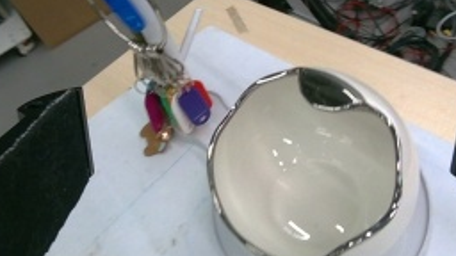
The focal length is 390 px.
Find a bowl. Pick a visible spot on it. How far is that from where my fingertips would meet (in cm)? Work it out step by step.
Where the fingertips would meet: at (260, 109), depth: about 11.2 cm
Bowl: at (314, 182), depth: about 30.3 cm
Forward = object depth - fingertip depth = 30.3 - 11.2 = 19.1 cm
Right of the fingertips: about 5.7 cm
Down from the fingertips: about 6.9 cm
Total distance = sqrt(forward^2 + right^2 + down^2) = sqrt(19.1^2 + 5.7^2 + 6.9^2) = 21.1 cm
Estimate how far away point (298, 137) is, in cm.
30.0
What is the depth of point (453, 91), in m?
0.369
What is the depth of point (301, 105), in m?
0.282
